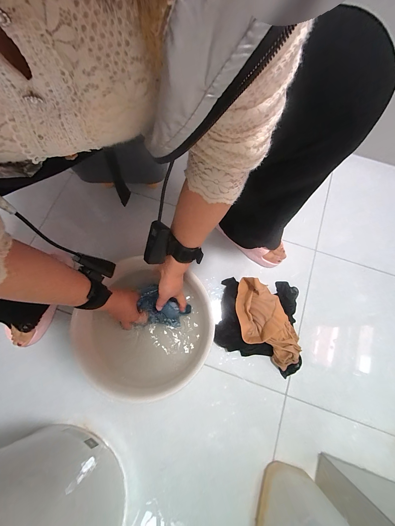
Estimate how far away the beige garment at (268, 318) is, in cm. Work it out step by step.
Opposite edges: (240, 279), (286, 370)
Real size ~ 25.2 cm
Apparent size = sqrt((286 - 240)**2 + (370 - 279)**2) = 102 px
Focal length ~ 220 px
Depth = focal length * real size / apparent size = 220 * 25.2 / 102 = 54.4 cm
